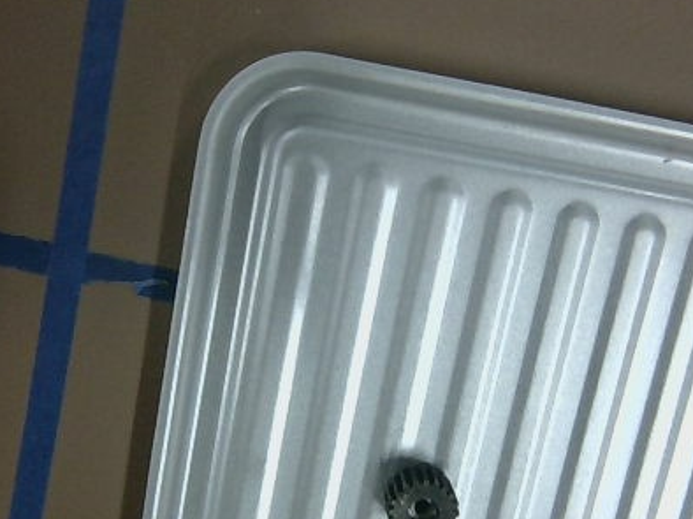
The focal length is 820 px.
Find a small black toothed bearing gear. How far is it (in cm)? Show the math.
Position in the image: (421, 504)
Endpoints: (389, 518), (451, 487)
Size in the image = √((451 − 389)² + (518 − 487)²) = 69 px
True size ≈ 2.0 cm
Depth = focal length × true size ÷ size in the image = 820 × 2.0 ÷ 69 = 23.8 cm
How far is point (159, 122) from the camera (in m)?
0.230
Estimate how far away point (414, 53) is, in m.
0.229
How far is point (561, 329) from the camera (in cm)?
24.6
